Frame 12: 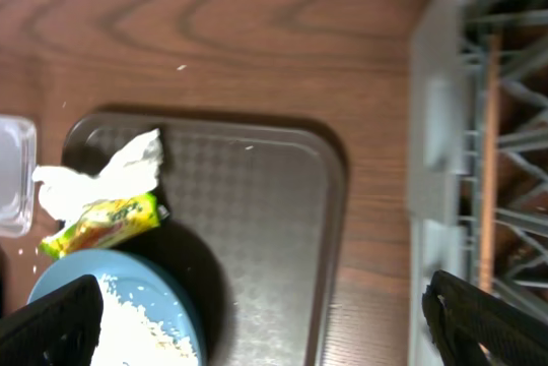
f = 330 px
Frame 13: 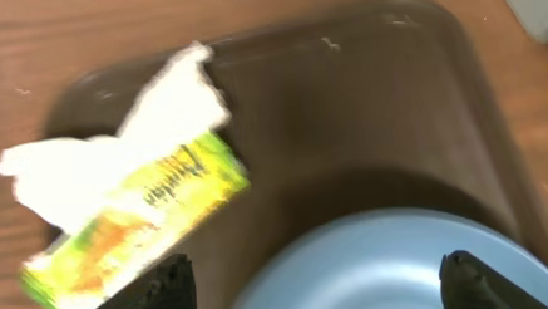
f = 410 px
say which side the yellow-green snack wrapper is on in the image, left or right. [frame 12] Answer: left
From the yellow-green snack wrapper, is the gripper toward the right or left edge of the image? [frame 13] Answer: right
